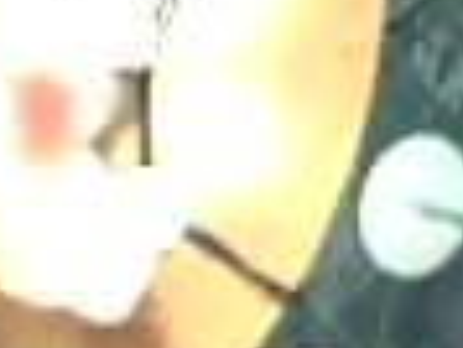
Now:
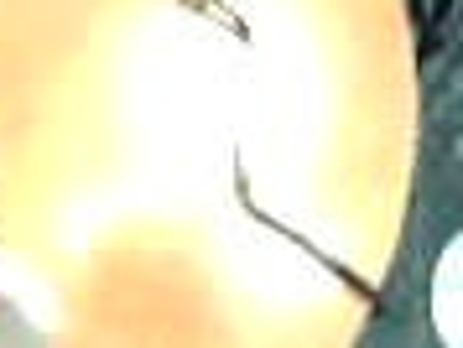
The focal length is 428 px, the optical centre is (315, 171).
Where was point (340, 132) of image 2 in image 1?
[262, 135]
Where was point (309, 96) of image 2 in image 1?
[228, 81]
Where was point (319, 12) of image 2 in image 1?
out of view
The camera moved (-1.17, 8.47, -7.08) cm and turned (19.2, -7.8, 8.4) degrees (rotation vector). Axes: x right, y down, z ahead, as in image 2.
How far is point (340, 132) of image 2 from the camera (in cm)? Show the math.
Match in image 1: (262, 135)
Lens distortion: small
Corrected for the turn = (262, 135) rotated by (-19.2, 7.8, -8.4) degrees = (326, 284)
Disparity in y = 284 - 132 = 152 px
Pixels from centre = 284 - 171 = 113 px
Depth = (focal length × move down - pixels from centre × move ahead) / disparity = (428 × 8.47 - 113 × (-7.08)) / 152 = (3625.16 - (-800.04)) / 152 = 4425.2 / 152 = 29.1 cm
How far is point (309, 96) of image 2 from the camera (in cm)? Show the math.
Match in image 1: (228, 81)
Lens distortion: small
Corrected for the turn = (228, 81) rotated by (-19.2, 7.8, -8.4) degrees = (287, 235)
Disparity in y = 235 - 96 = 139 px
Pixels from centre = 235 - 171 = 64 px
Depth = (focal length × move down - pixels from centre × move ahead) / disparity = (428 × 8.47 - 64 × (-7.08)) / 139 = (3625.16 - (-453.12)) / 139 = 4078.28 / 139 = 29.3 cm
